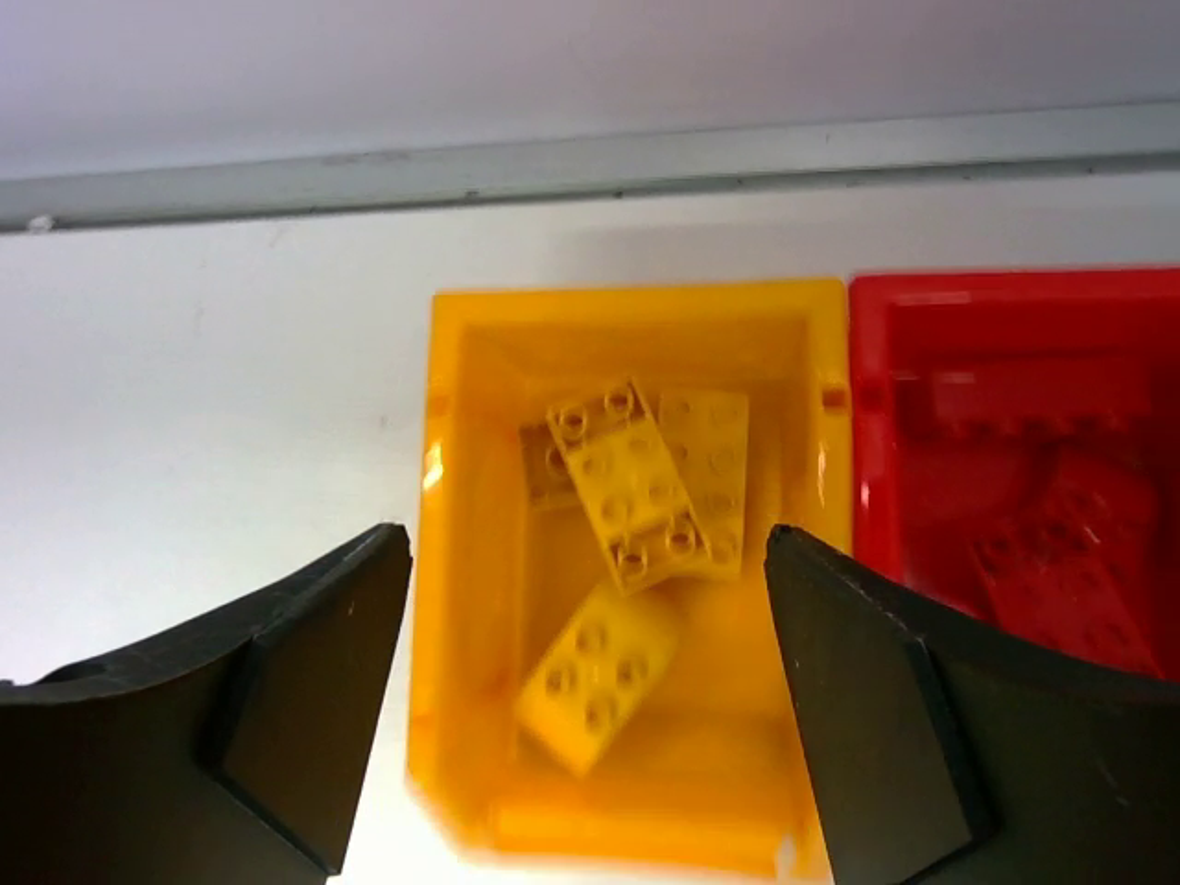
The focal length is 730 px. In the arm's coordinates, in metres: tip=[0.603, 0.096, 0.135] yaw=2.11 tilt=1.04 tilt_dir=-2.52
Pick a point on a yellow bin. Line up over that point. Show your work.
Yellow bin: at (625, 308)
Spot straight below the gripper: (626, 551)
Gap right in the picture ≈ 0.004 m
Gap up in the picture ≈ 0.069 m
Picture right, in the arm's axes = (cos(yaw), sin(yaw)) = (cos(2.11), sin(2.11)) = (-0.513, 0.858)
Picture up, in the arm's axes = (-sin(yaw), cos(yaw)) = (-0.858, -0.513)
Move = gap right × picture right + gap up × picture up = 0.004 × (-0.513, 0.858) + 0.069 × (-0.858, -0.513) = (-0.061, -0.032) m
Target = tip + move = (0.603, 0.096) + (-0.061, -0.032) = (0.542, 0.064) m
Distance to move = √((-0.061)² + (-0.032)²) = 0.069 m
Lined up already (within 0.02 m)? 0.069 ≥ 0.02, so no
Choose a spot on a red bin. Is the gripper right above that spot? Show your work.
Red bin: at (1014, 288)
Spot straight below the gripper: (626, 551)
Gap right in the picture ≈ 0.110 m
Gap up in the picture ≈ 0.068 m
Picture right, in the arm's axes = (cos(yaw), sin(yaw)) = (cos(2.11), sin(2.11)) = (-0.513, 0.858)
Picture up, in the arm's axes = (-sin(yaw), cos(yaw)) = (-0.858, -0.513)
Move = gap right × picture right + gap up × picture up = 0.110 × (-0.513, 0.858) + 0.068 × (-0.858, -0.513) = (-0.115, 0.059) m
Target = tip + move = (0.603, 0.096) + (-0.115, 0.059) = (0.488, 0.155) m
Distance to move = √((-0.115)² + 0.059²) = 0.129 m
Lined up (within 0.02 m)? 0.129 ≥ 0.02, so no
